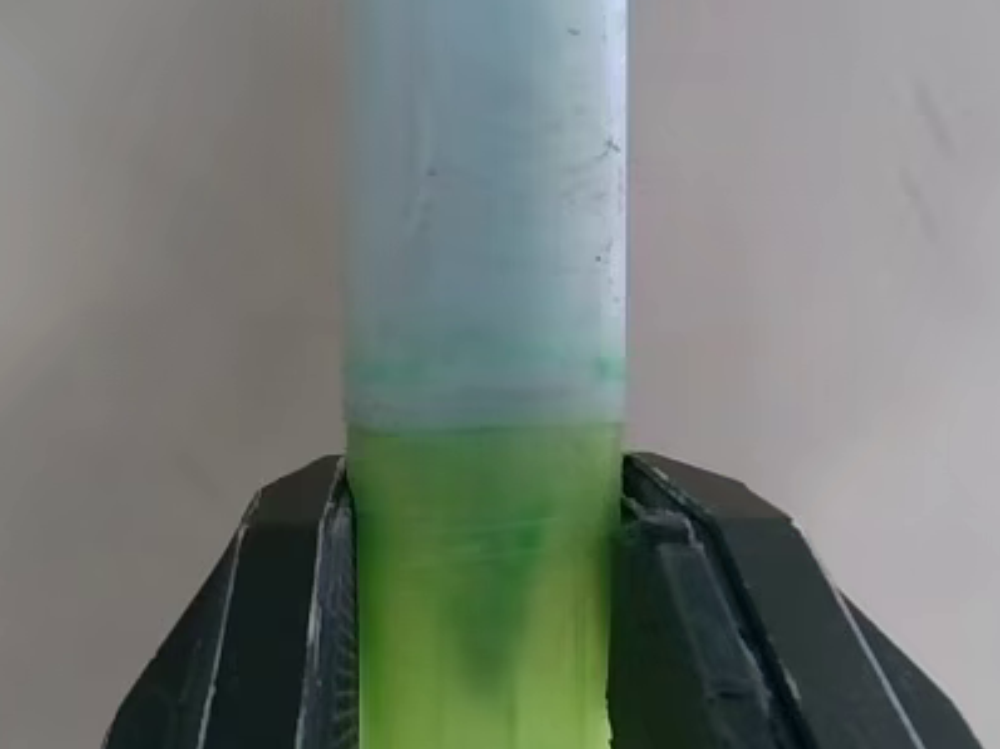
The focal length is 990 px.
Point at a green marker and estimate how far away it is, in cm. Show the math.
Position in the image: (481, 297)
Edges: (347, 302), (626, 302)
Span in pixels = 626 - 347 = 279 px
Physical span ≈ 2.4 cm
Depth = focal length * physical span / span in pixels = 990 * 2.4 / 279 = 8.5 cm
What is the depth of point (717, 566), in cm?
7.1
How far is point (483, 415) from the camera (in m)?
0.083
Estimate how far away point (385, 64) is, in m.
0.083
